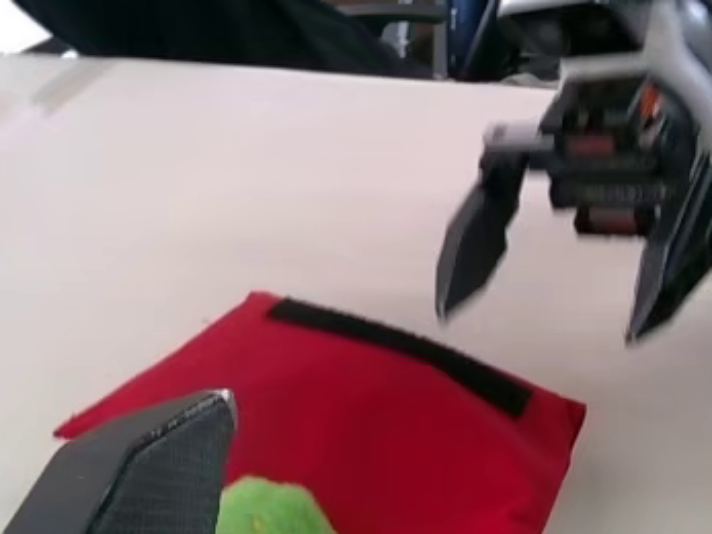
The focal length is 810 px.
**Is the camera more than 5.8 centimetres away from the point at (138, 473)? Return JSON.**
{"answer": true}

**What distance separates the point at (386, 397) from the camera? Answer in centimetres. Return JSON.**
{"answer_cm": 32.4}

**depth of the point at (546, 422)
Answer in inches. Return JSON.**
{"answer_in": 12.9}

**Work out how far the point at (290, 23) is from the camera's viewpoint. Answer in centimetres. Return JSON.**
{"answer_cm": 106.2}

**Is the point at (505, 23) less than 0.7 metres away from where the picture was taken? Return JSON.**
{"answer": true}

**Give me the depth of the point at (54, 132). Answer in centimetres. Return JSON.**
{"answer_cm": 67.6}

